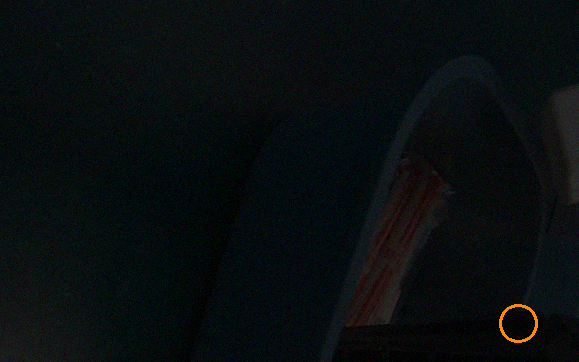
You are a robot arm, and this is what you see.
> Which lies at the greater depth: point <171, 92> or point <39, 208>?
point <171, 92>
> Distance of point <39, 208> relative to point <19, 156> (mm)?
15 mm
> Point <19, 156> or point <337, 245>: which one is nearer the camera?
point <19, 156>
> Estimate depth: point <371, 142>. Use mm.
140 mm
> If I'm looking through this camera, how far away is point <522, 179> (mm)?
227 mm
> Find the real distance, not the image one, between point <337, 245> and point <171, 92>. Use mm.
72 mm
